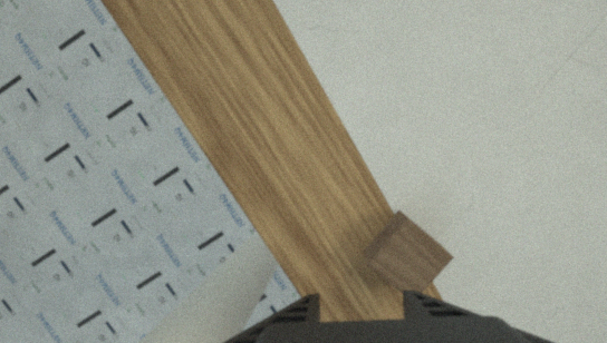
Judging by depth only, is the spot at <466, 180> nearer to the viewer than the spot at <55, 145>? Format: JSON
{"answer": true}
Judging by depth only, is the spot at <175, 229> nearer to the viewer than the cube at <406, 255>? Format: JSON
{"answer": false}
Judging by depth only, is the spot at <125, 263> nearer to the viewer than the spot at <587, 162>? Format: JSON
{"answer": false}
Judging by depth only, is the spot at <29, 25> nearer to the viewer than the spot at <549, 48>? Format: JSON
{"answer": false}
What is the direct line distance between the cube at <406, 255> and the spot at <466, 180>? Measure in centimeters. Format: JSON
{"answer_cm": 6.7}
